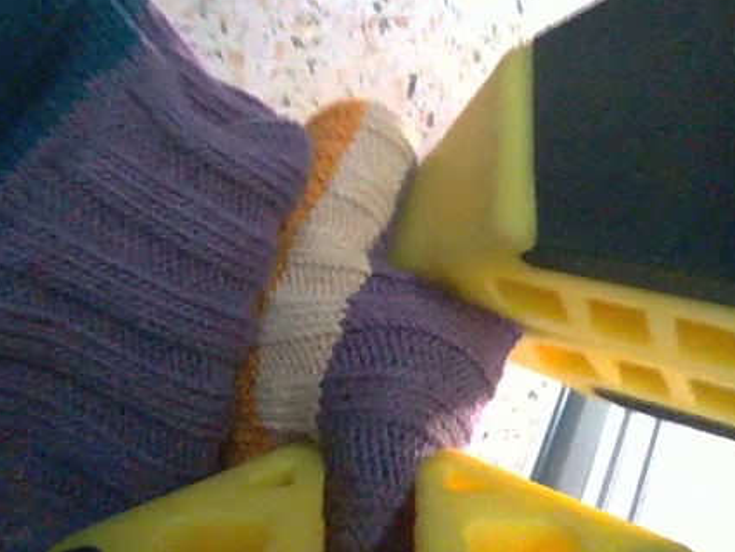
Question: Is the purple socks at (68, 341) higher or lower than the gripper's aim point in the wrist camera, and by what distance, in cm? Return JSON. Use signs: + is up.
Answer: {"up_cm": 2.8}

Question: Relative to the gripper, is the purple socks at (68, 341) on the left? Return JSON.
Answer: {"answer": true}

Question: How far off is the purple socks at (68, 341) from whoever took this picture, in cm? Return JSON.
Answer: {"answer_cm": 7.5}

